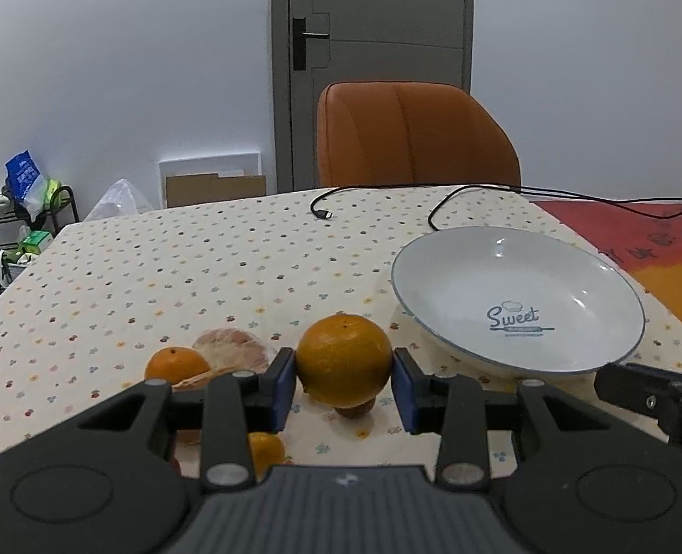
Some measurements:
Q: Say which is more distant from the camera: the point at (359, 198) or the point at (261, 114).
A: the point at (261, 114)
Q: Guess how far the point at (522, 237) is from the lens. Give it in inches. No need to be exact. Say it as you would aloud.
A: fourteen inches
Q: Say the depth of the point at (490, 26). Give it in inches. No need to be exact. Say it as you would aloud.
A: fifty-four inches
Q: Pick the farther one: the point at (162, 168) or the point at (267, 351).
A: the point at (162, 168)
Q: How far does the camera sit from the point at (435, 274) in inches? No need to be exact. Say it as you would aloud.
A: thirteen inches
Q: How far apart, point to point, are the point at (522, 237) and the point at (267, 351) in inches? No need to be exact. Say it as you would aloud.
A: ten inches
